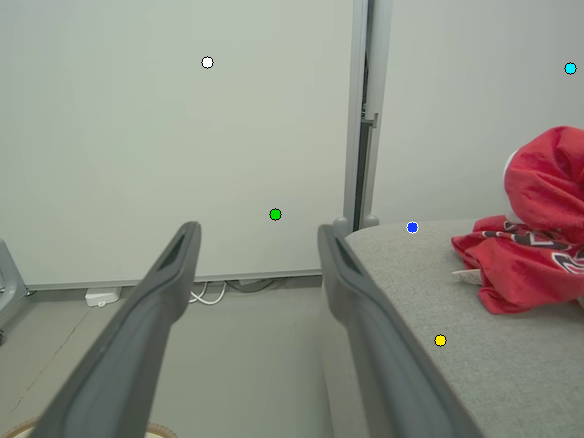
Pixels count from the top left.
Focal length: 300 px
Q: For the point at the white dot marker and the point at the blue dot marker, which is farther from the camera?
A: the point at the white dot marker
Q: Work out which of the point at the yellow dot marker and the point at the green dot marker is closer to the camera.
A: the point at the yellow dot marker
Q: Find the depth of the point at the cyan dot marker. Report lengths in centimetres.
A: 69.8cm
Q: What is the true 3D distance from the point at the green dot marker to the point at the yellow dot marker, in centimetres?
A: 54.6cm
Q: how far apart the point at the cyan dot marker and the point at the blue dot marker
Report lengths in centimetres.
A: 59.0cm
